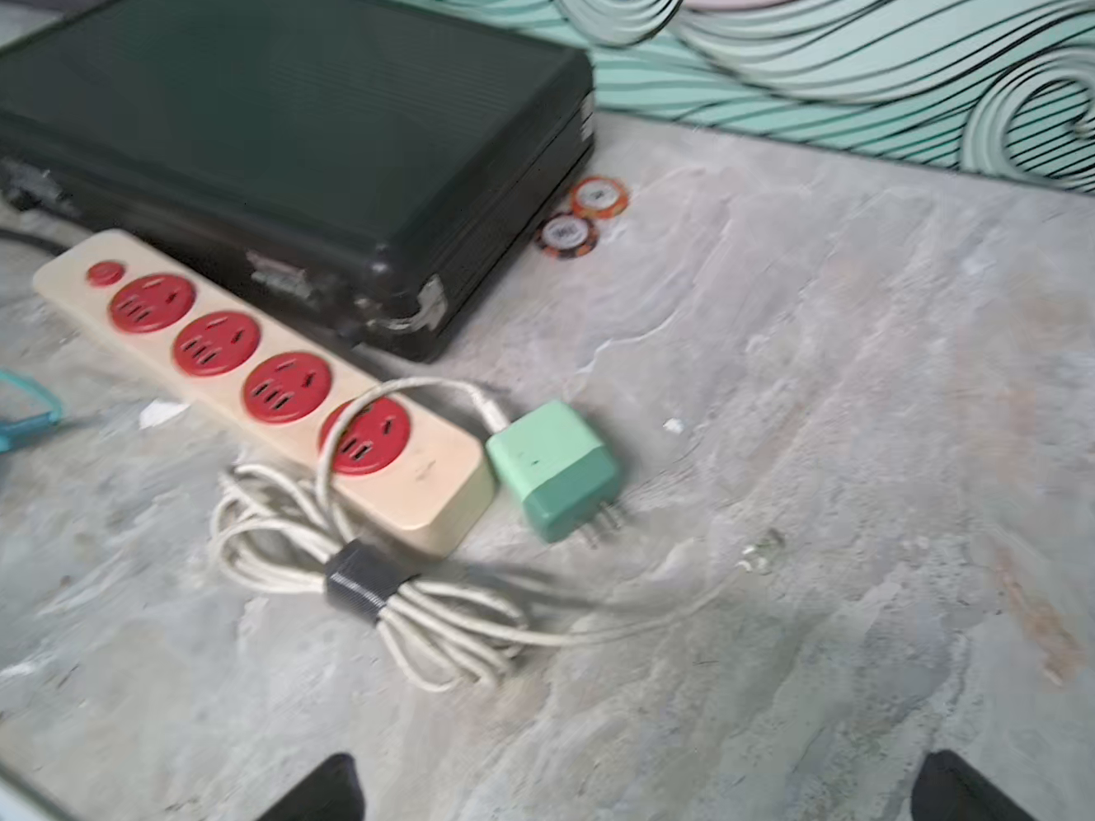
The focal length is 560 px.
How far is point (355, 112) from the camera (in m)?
0.29
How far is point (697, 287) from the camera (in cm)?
33.7
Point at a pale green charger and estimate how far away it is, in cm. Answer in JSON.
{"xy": [553, 471], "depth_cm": 23.3}
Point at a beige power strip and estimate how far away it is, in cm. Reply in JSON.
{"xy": [267, 386], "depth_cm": 24.3}
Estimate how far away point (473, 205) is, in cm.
27.4
